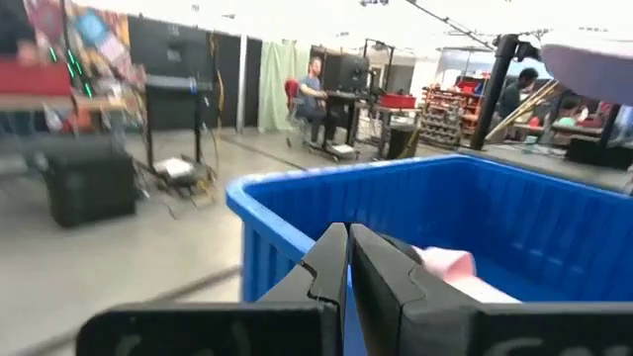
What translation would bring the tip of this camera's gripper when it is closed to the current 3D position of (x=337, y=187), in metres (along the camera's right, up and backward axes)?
(0.018, 0.010, -0.372)

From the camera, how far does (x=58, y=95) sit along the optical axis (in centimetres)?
217.7

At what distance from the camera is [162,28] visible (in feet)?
9.588

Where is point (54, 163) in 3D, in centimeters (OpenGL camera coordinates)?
(-176.1, 11.6, -210.7)

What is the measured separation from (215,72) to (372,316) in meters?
3.498

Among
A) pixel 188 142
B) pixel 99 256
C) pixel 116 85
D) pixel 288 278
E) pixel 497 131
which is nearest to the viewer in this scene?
pixel 288 278

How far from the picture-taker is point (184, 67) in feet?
10.229

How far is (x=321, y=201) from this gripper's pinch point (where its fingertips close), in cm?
35.4

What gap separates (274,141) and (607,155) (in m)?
5.107

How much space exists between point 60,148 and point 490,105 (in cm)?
266.4

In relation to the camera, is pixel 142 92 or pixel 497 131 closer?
pixel 497 131

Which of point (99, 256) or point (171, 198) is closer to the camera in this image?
point (99, 256)

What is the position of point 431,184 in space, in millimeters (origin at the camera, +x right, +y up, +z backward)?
(230, -7, -655)

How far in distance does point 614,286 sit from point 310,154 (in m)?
4.684

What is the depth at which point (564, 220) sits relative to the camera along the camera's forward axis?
1.840ft

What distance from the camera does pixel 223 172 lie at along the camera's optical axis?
12.858 ft

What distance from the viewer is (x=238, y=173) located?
394.9 cm

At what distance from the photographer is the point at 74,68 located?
2.603 meters

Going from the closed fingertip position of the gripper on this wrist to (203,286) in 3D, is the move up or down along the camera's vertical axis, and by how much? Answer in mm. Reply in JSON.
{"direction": "down", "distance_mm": 580}

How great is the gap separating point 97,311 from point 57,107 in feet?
4.973

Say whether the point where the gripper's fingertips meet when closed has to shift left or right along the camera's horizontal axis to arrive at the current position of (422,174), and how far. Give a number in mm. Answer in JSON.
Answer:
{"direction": "right", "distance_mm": 194}

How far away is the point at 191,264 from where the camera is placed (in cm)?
201.7

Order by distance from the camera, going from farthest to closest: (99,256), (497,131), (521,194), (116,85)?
(116,85) > (99,256) > (497,131) > (521,194)

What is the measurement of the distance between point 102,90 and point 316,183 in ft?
9.740

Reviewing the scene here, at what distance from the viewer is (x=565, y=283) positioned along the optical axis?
22.10 inches

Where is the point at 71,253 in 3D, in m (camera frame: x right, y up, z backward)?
(-1.559, -0.457, -1.993)

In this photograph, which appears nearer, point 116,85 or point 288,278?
point 288,278
